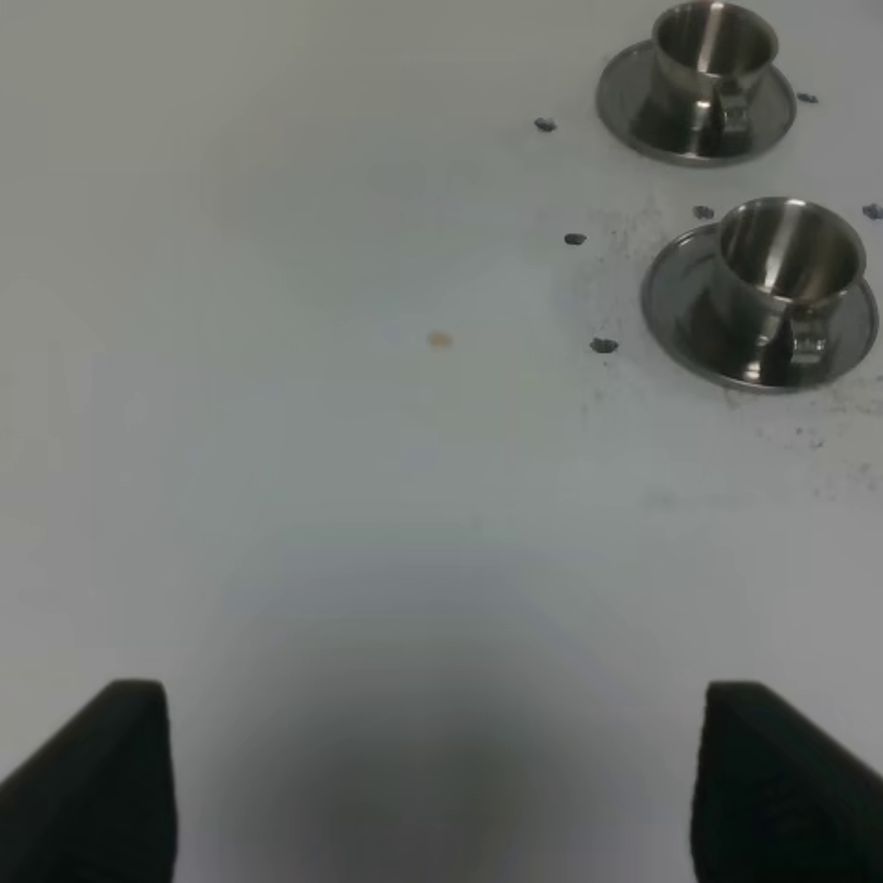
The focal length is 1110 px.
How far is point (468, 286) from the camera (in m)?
0.488
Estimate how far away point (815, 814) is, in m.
0.093
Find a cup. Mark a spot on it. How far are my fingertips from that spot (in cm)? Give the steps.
Where the fingertips would meet: pixel (441, 720), depth ≈ 12.4 cm
Cup: pixel (791, 258), depth ≈ 46.1 cm
Forward = object depth - fingertip depth = 46.1 - 12.4 = 33.7 cm
Right of the fingertips ≈ 15.3 cm
Down from the fingertips ≈ -10.8 cm
Distance = √(forward² + right² + down²) = √(33.7² + 15.3² + (-10.8)²) = 38.6 cm
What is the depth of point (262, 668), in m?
0.387
